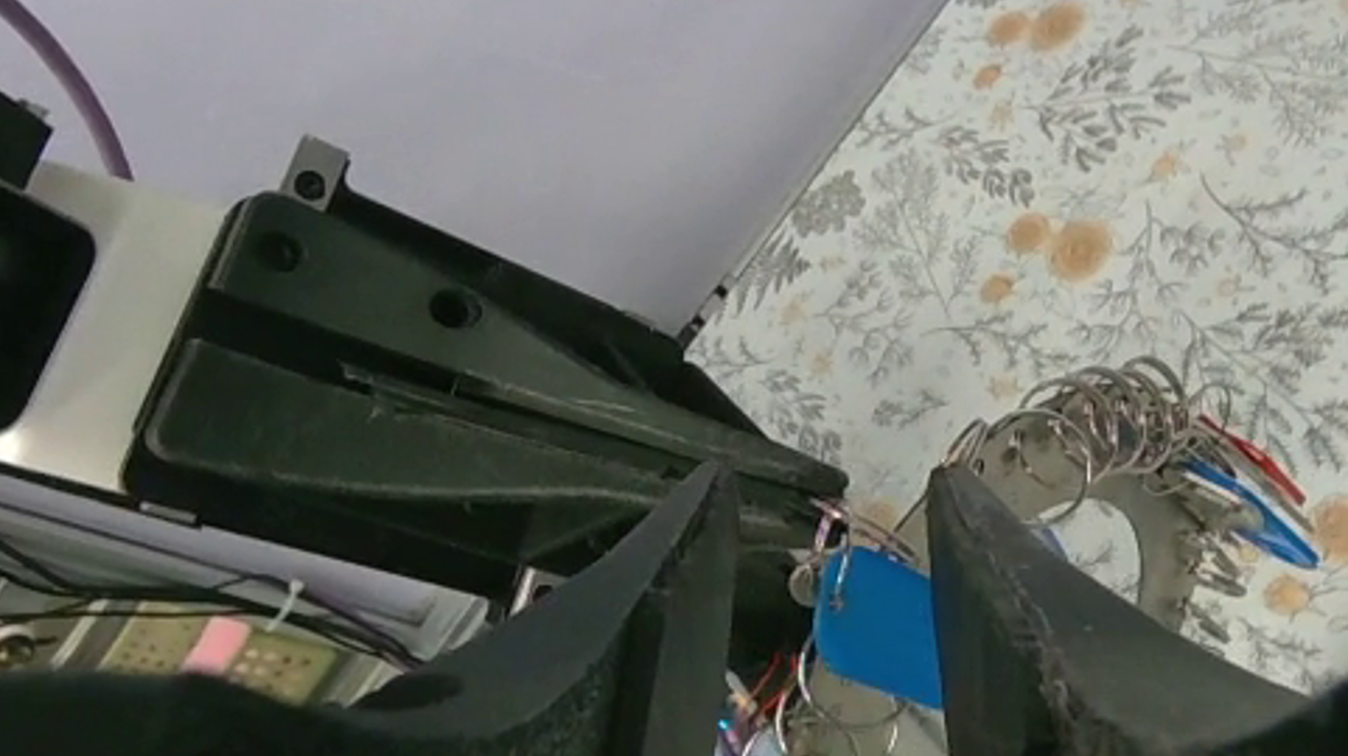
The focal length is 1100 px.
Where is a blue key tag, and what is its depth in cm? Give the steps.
Location: (875, 617)
Edge pixels: (877, 550), (877, 687)
Apparent size = 687 - 550 = 137 px
Real size: about 2.3 cm
Distance = focal length * real size / apparent size = 1100 * 2.3 / 137 = 18.5 cm
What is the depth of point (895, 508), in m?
0.63
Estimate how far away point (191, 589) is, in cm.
75.2
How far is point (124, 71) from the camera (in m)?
0.62
